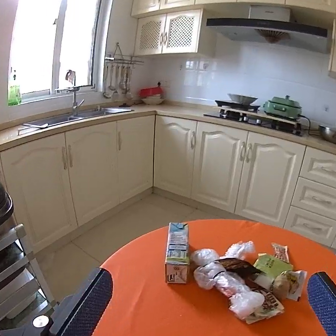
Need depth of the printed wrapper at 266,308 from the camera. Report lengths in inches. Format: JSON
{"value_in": 11.5}
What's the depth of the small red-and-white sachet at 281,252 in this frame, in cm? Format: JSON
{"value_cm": 42.1}
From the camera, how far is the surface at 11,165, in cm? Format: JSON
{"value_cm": 120.1}
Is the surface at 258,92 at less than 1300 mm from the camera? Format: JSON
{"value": false}
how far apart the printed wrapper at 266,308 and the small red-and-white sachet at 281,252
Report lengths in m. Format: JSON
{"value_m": 0.159}
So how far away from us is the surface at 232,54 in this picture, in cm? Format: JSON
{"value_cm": 226.8}
